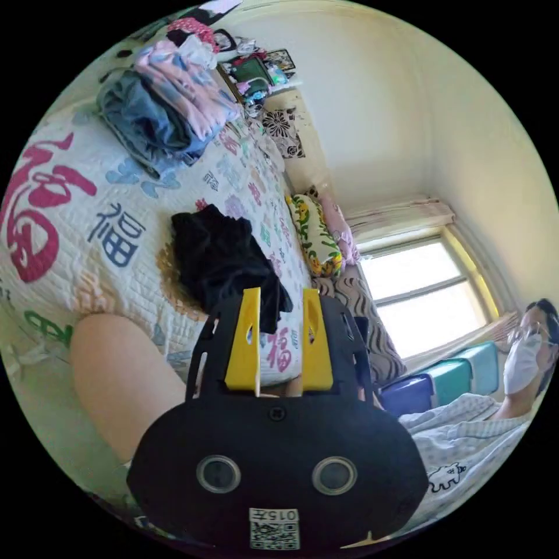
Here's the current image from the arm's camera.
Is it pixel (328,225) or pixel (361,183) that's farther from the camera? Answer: Pixel (361,183) lies farther out.
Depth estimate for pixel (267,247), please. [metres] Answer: Close to 0.77 m.
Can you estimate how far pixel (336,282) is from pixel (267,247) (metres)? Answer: The distance is about 1.26 m.
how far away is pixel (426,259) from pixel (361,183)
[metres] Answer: About 1.65 m, straight-line.
